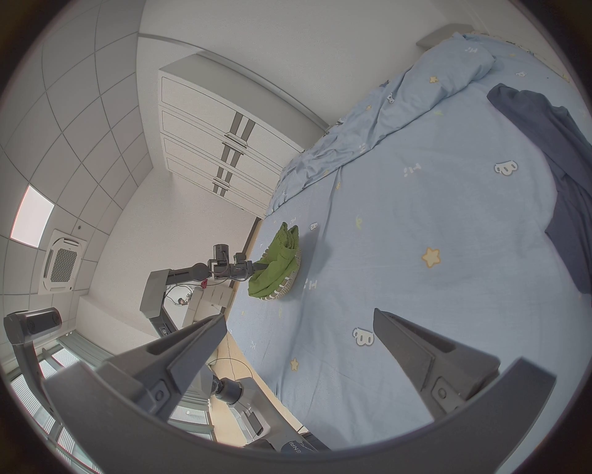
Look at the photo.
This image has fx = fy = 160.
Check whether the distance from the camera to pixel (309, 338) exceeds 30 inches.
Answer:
no
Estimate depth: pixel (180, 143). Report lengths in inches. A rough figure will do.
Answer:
The camera sees pixel (180, 143) at a depth of 56 inches.
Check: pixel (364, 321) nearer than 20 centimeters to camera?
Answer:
no
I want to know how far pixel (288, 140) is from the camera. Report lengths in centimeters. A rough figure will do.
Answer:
The camera is separated from pixel (288, 140) by 121 centimeters.
